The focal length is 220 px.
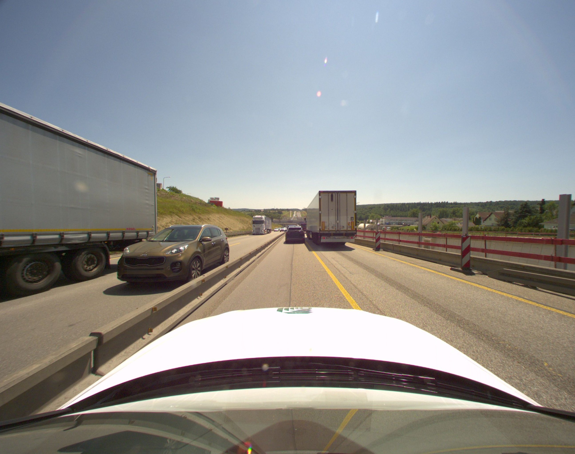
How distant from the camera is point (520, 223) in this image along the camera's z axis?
209 feet

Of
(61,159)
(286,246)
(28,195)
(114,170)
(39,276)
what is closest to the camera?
(28,195)

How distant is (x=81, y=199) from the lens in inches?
236

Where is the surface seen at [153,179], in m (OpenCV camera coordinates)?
(-5.81, -1.91, 9.09)

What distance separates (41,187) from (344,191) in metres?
13.5

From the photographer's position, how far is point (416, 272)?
22.7ft

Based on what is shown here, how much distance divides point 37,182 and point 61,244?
1557 millimetres

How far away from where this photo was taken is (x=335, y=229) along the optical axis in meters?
14.6

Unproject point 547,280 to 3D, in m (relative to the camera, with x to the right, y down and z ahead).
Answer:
(5.86, 1.23, 4.92)

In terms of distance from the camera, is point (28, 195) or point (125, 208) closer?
point (28, 195)

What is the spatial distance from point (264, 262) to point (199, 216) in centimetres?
3692

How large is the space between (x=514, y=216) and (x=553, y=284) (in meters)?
95.7

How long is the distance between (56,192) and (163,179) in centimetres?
467

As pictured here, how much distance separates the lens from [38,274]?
5074mm

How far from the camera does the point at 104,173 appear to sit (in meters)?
6.74

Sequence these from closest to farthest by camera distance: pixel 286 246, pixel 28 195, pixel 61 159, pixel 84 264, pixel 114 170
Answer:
1. pixel 28 195
2. pixel 61 159
3. pixel 84 264
4. pixel 114 170
5. pixel 286 246

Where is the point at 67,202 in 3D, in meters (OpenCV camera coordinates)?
(-5.82, -0.61, 5.59)

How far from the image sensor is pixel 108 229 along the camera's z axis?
22.5 ft

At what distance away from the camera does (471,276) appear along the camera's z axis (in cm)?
633

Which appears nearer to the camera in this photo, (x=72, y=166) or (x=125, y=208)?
(x=72, y=166)

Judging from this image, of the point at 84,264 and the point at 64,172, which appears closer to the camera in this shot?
the point at 64,172

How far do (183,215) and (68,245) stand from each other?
3203 centimetres

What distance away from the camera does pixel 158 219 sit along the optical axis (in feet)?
31.0
